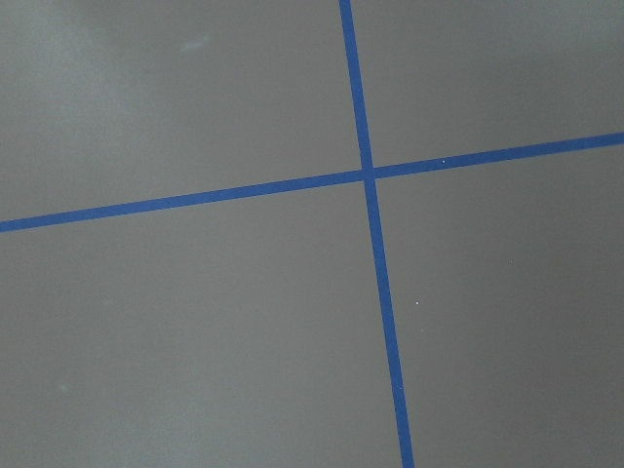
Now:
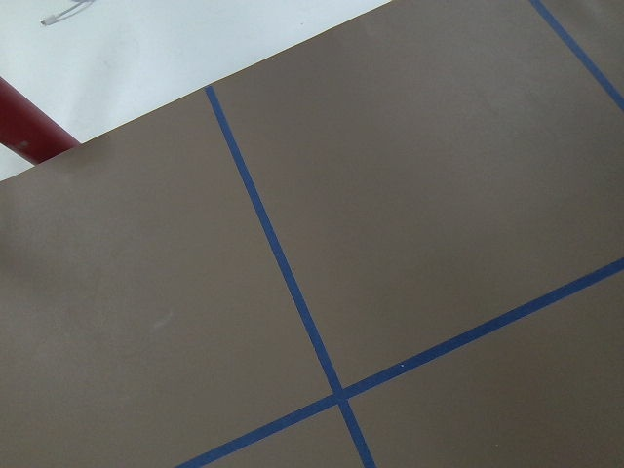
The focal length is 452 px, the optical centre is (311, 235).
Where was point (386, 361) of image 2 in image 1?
[428, 152]
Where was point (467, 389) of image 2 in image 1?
[502, 203]
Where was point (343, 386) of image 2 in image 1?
[375, 165]
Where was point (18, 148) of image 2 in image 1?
out of view
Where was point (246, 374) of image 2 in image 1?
[275, 125]
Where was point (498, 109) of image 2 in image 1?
out of view
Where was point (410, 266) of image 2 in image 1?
[490, 59]
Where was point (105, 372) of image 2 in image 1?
[123, 83]
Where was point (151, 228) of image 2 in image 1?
out of view
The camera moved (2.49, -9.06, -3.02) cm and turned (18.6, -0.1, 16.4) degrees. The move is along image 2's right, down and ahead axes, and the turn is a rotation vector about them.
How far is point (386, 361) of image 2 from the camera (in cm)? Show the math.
Same point in image 1: (428, 152)
Lens distortion: small
With the camera's turn undone = (428, 152) rotated by (-18.6, 0.1, -16.4) degrees = (420, 269)
Shift in y = 269 − 361 = -92 px
Pixels from centre = 269 − 235 = 34 px
Depth = (focal length × move down − pixels from centre × move ahead) / shift = (452 × (-9.06) − 34 × (-3.02)) / (-92) = (-4095.12 − (-102.68)) / (-92) = -3992.44 / (-92) = 43.4 cm
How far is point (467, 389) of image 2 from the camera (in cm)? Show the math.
Same point in image 1: (502, 203)
Lens distortion: small
With the camera's turn undone = (502, 203) rotated by (-18.6, 0.1, -16.4) degrees = (509, 296)
Shift in y = 296 − 389 = -93 px
Pixels from centre = 296 − 235 = 61 px
Depth = (focal length × move down − pixels from centre × move ahead) / shift = (452 × (-9.06) − 61 × (-3.02)) / (-93) = (-4095.12 − (-184.22)) / (-93) = -3910.9 / (-93) = 42.1 cm
